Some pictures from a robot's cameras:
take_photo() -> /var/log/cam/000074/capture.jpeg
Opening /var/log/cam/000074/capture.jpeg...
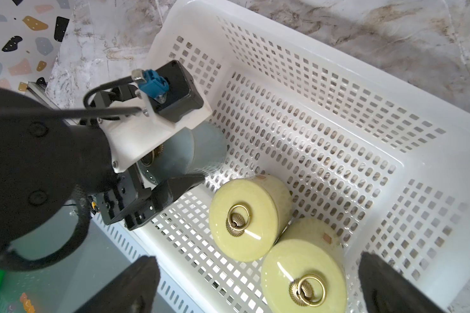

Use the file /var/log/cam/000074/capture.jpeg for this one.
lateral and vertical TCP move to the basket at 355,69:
right 8 cm, up 6 cm
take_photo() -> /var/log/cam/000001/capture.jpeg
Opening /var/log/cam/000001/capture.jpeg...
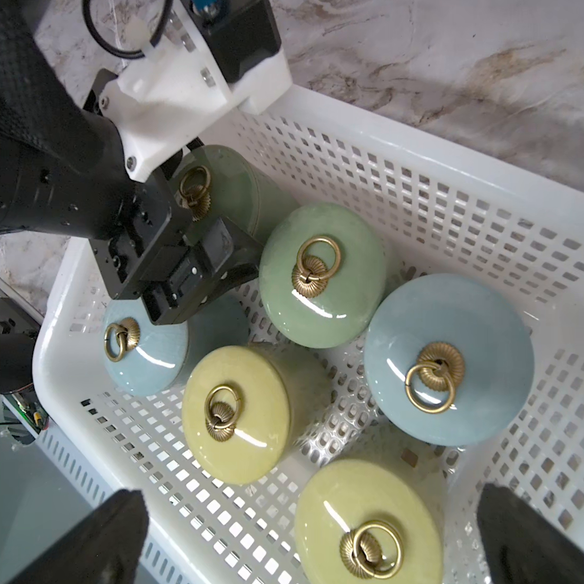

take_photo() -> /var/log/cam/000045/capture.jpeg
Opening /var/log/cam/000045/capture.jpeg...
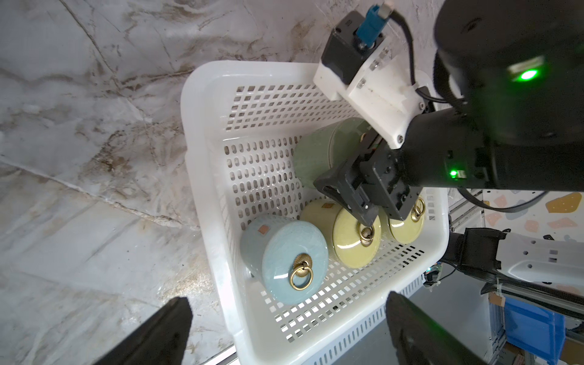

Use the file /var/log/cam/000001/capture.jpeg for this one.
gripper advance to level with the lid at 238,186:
17 cm
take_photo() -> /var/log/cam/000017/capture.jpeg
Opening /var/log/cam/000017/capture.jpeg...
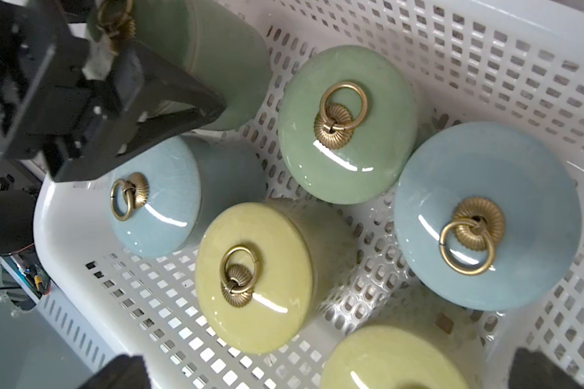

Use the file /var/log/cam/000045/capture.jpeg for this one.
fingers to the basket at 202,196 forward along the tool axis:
7 cm
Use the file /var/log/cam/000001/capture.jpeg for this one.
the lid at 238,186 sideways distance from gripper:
left 5 cm
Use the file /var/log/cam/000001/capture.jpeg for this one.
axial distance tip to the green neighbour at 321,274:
12 cm
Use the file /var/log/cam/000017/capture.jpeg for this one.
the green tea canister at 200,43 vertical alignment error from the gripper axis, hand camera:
up 5 cm
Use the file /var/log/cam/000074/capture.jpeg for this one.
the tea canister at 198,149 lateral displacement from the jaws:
left 7 cm
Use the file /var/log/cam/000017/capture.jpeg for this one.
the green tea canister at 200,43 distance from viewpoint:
19 cm
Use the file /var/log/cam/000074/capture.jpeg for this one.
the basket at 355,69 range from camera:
18 cm
